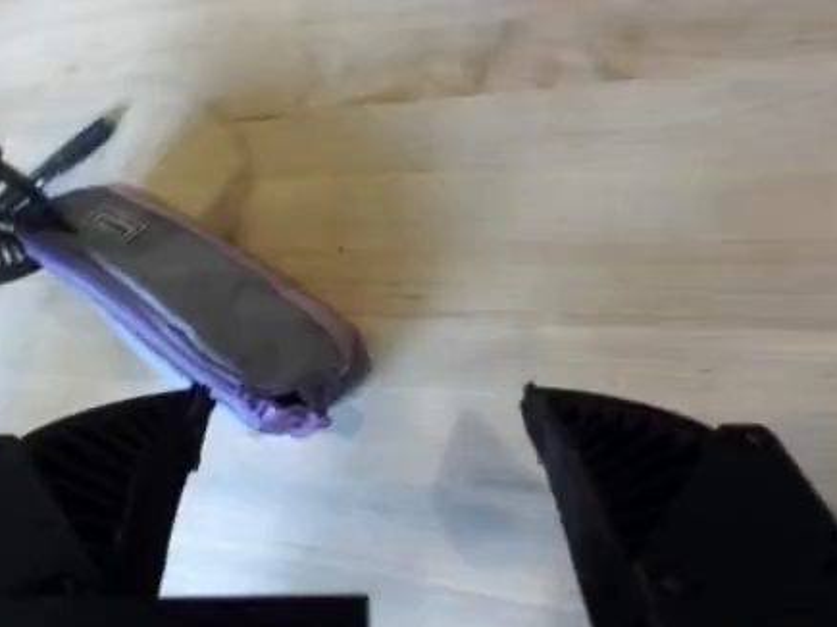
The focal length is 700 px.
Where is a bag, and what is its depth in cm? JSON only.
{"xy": [204, 310], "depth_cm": 36.4}
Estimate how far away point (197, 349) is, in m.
0.35
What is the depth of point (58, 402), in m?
0.50
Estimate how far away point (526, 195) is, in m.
0.39
